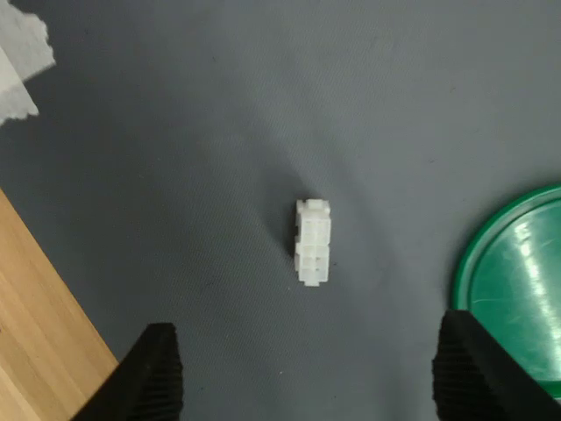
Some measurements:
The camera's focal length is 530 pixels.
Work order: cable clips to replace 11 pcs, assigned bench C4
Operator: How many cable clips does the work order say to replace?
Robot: 11 pcs
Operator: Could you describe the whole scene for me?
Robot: A small, blocky white piece sits near the middle of a dark grey surface. A shiny round green object is partly visible on the right, with light wood at the lower left and a whitish torn-edged strip at the upper left. Two black gripper fingers reach in from the bottom.
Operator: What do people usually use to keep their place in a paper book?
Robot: A bookmark
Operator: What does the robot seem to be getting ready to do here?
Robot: Possibly picking up a small part
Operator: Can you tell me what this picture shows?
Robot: A small white plastic piece lies on a dark grey surface between two black gripper fingers, with a round green object at the right edge.
Operator: In this image, is the spot at x=53, y=155 over 8 centimeters away from the camera?
Robot: yes
Operator: How far away from the viewer does the spot at x=316, y=219 sit? Give it in cm.
Robot: about 17.5 centimeters
Operator: the terminal at x=315, y=243 further than 7.1 centimeters from cam
Robot: yes
